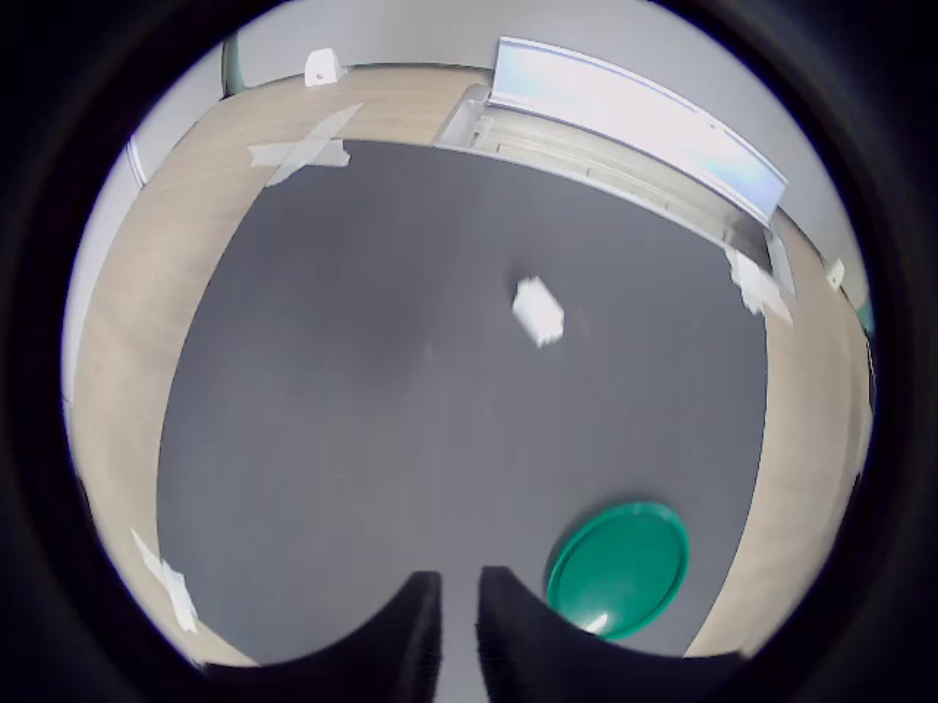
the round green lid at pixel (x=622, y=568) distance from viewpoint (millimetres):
177
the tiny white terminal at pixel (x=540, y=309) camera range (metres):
0.197
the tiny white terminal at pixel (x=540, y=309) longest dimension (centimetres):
3.3
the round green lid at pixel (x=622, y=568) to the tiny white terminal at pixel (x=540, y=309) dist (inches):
5.7
